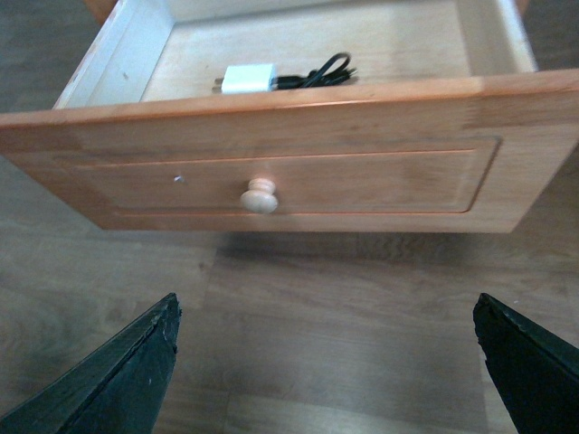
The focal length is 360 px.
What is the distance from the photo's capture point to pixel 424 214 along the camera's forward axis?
0.266 meters

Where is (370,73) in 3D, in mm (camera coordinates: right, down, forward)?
(78, -143, 346)

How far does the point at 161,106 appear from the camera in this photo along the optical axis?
0.690 feet

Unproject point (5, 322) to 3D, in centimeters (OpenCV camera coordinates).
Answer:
(-52.8, 18.8, 66.3)

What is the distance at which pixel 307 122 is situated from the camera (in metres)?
0.199

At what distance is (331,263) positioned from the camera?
23.08 inches

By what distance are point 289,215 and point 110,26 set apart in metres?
0.257

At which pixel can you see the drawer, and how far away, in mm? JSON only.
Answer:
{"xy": [363, 182], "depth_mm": 240}

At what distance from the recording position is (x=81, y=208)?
12.53 inches

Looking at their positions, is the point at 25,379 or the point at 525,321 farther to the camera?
the point at 25,379

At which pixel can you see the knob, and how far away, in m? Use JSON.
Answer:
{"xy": [259, 197], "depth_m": 0.242}

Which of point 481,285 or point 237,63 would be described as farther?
point 481,285

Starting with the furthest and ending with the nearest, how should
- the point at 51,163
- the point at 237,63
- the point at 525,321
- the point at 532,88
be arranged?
the point at 237,63 → the point at 51,163 → the point at 532,88 → the point at 525,321

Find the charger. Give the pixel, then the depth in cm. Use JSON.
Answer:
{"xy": [248, 78], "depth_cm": 34.6}

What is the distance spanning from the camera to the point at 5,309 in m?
0.677

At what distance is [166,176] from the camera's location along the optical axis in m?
0.260

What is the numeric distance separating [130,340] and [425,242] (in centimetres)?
55.5

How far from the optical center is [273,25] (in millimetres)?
413

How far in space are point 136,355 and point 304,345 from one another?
0.488 m

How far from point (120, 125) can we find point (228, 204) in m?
0.097
